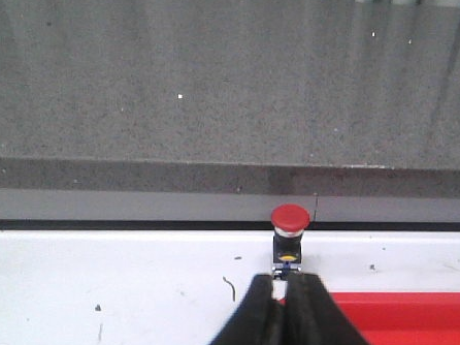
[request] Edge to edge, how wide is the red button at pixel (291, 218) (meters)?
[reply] 0.037 m
